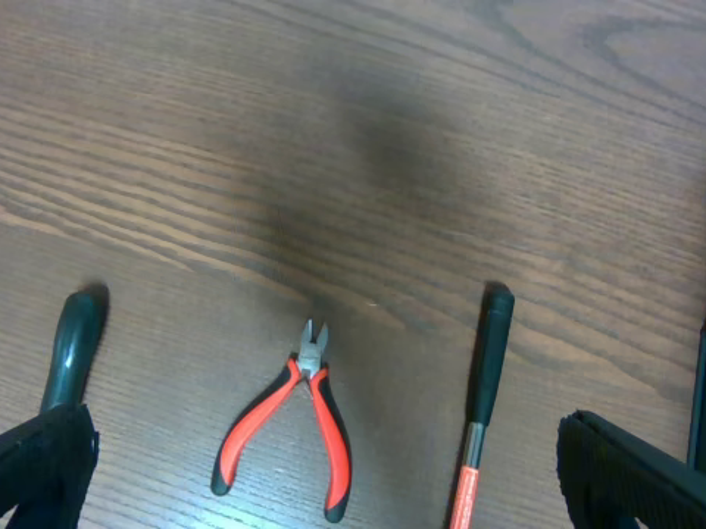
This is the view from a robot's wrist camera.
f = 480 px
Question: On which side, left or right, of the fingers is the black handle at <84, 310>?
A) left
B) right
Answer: A) left

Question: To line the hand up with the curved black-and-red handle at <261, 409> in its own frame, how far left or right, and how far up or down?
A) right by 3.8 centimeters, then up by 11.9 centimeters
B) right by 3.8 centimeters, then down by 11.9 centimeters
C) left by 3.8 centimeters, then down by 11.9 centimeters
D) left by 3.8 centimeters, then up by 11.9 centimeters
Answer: C) left by 3.8 centimeters, then down by 11.9 centimeters

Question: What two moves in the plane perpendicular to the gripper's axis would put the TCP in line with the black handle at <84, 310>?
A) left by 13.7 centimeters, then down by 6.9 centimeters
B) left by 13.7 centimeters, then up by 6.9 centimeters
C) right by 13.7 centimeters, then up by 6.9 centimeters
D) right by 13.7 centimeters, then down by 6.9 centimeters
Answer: A) left by 13.7 centimeters, then down by 6.9 centimeters

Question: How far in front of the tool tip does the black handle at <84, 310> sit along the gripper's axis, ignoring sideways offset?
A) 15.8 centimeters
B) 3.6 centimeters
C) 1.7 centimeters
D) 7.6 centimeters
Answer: A) 15.8 centimeters

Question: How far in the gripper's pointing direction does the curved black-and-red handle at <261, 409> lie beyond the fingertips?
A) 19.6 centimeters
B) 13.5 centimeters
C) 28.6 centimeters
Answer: B) 13.5 centimeters

